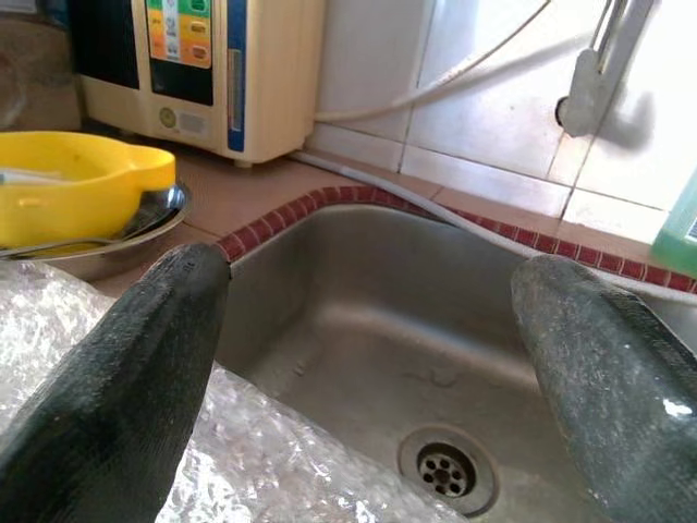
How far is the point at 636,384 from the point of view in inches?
2.46

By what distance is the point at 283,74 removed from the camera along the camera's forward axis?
40.2 centimetres

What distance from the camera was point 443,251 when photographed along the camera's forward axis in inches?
17.03

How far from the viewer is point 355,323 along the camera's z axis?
0.480m

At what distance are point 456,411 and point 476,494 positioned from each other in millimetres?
78

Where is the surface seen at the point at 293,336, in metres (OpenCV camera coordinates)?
(-0.052, 0.082, 0.438)

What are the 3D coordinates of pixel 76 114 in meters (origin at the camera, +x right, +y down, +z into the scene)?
(-0.274, -0.142, 0.442)

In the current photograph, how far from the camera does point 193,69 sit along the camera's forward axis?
386mm

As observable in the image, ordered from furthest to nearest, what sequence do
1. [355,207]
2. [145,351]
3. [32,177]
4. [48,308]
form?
[355,207]
[32,177]
[48,308]
[145,351]

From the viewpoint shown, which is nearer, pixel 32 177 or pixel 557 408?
pixel 557 408

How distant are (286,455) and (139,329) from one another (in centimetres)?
8.9

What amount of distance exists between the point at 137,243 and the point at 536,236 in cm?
34.5

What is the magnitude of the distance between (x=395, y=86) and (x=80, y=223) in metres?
0.356

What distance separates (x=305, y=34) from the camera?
16.46 inches

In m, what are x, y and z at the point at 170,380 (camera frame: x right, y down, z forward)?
(-0.027, 0.020, 0.068)

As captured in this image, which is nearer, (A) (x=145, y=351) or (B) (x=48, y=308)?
(A) (x=145, y=351)

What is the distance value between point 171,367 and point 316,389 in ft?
1.186

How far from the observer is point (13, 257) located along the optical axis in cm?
22.5

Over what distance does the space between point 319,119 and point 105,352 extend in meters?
0.495

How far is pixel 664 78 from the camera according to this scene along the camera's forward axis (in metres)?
0.386

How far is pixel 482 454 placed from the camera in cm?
38.3

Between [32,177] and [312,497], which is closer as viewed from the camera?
[312,497]

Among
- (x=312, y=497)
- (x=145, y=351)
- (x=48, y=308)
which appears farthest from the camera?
(x=48, y=308)
